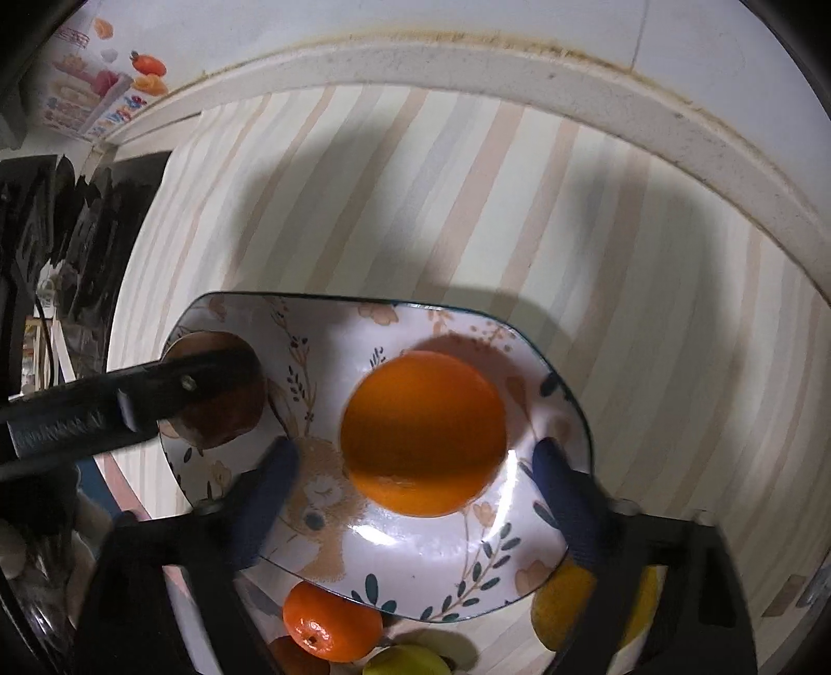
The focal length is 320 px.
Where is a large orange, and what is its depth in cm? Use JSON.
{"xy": [424, 434], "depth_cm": 10.0}
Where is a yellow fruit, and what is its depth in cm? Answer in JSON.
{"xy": [566, 608], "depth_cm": 8.8}
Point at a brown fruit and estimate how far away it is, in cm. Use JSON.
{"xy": [229, 410], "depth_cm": 13.5}
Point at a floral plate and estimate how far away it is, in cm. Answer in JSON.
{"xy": [333, 322], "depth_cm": 15.2}
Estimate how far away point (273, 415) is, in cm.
17.6
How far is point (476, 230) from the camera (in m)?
0.154
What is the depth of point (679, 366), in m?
0.121
